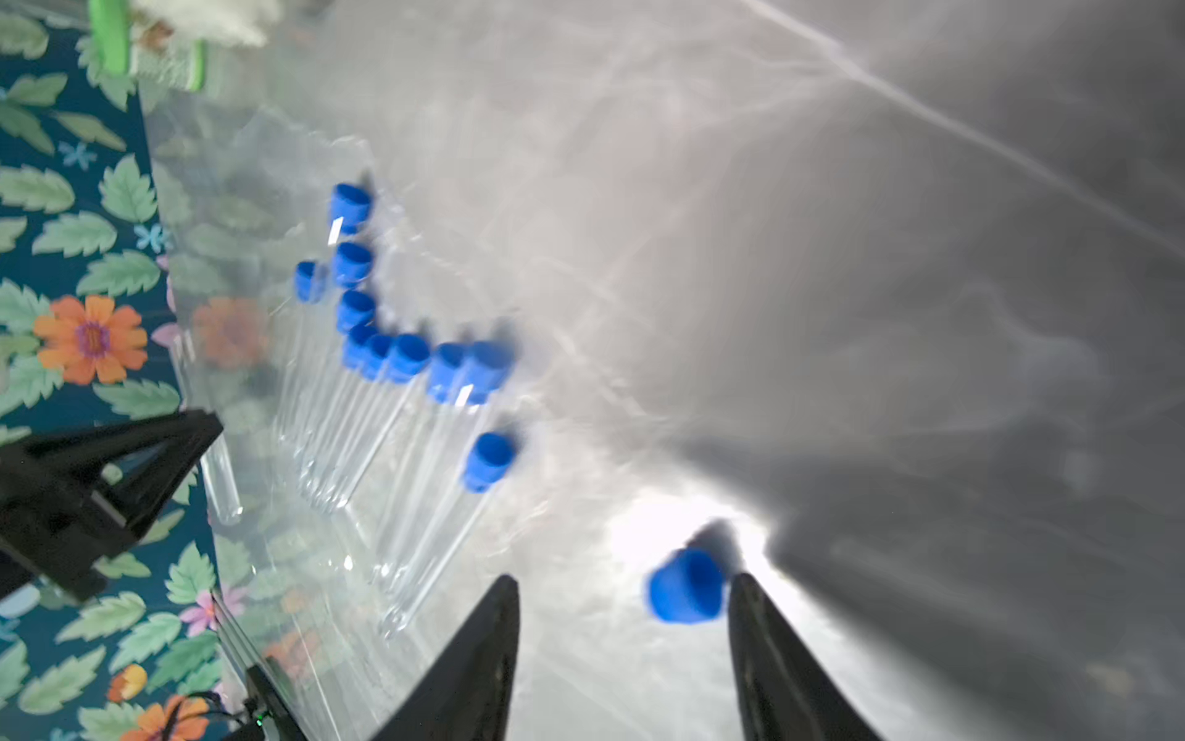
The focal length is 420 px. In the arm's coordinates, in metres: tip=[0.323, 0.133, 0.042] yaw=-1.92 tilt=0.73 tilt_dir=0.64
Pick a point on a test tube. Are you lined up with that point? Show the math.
Test tube: pixel (426, 567)
Where the gripper would land if it went straight down: (665, 553)
Error right in the picture ≈ -0.143 m
Error up in the picture ≈ -0.057 m
Picture right, in the arm's axes = (cos(yaw), sin(yaw)) = (cos(-1.92), sin(-1.92)) = (-0.342, -0.940)
Picture up, in the arm's axes = (-sin(yaw), cos(yaw)) = (0.940, -0.342)
Move = error right × picture right + error up × picture up = -0.143 × (-0.342, -0.940) + (-0.057) × (0.940, -0.342) = (-0.005, 0.154) m
New position = tip + move = (0.323, 0.133) + (-0.005, 0.154) = (0.318, 0.287) m
Length of the move = √((-0.005)² + 0.154²) = 0.154 m
Lined up (within 0.02 m)? 0.154 ≥ 0.02, so no
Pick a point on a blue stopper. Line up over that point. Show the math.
Blue stopper: pixel (685, 593)
Where the gripper would land if it went straight down: (665, 553)
Error right in the picture ≈ 0.009 m
Error up in the picture ≈ -0.004 m
Picture right, in the arm's axes = (cos(yaw), sin(yaw)) = (cos(-1.92), sin(-1.92)) = (-0.342, -0.940)
Picture up, in the arm's axes = (-sin(yaw), cos(yaw)) = (0.940, -0.342)
Move = error right × picture right + error up × picture up = 0.009 × (-0.342, -0.940) + (-0.004) × (0.940, -0.342) = (-0.007, -0.007) m
New position = tip + move = (0.323, 0.133) + (-0.007, -0.007) = (0.316, 0.126) m
Length of the move = √((-0.007)² + (-0.007)²) = 0.010 m
Lined up to begin with (within 0.02 m)? 0.010 < 0.02, so yes
